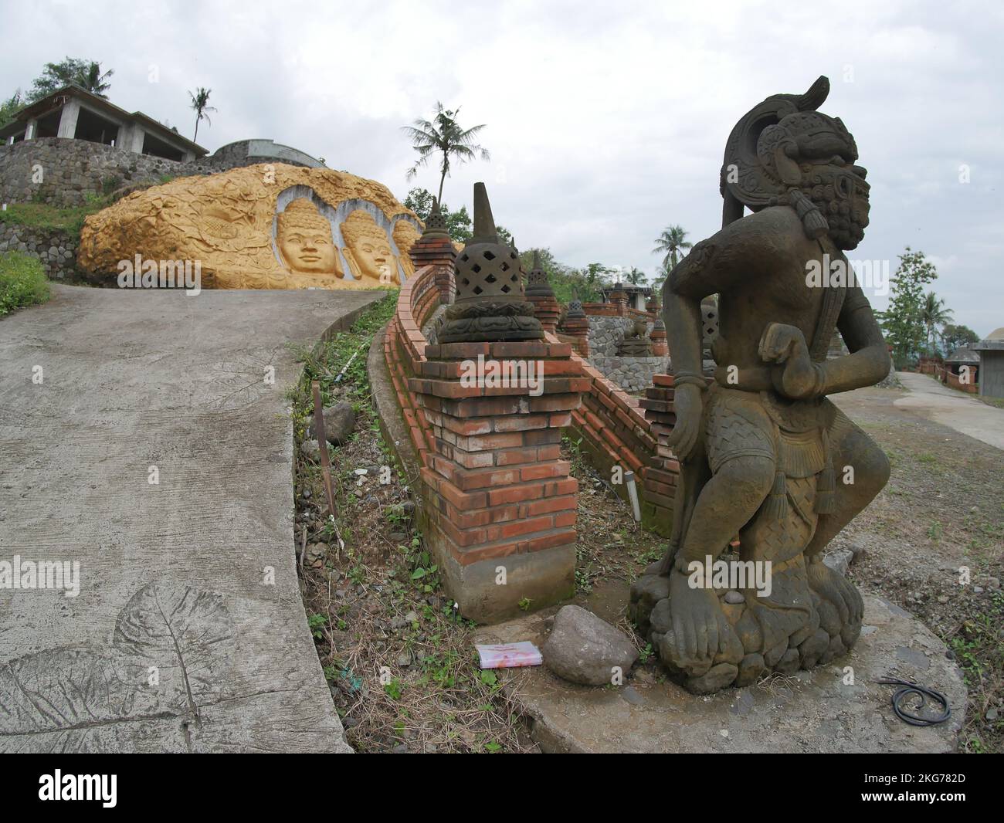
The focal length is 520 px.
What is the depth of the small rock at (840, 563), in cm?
366.4
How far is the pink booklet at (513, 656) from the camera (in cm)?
227.0
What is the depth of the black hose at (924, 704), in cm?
206.6
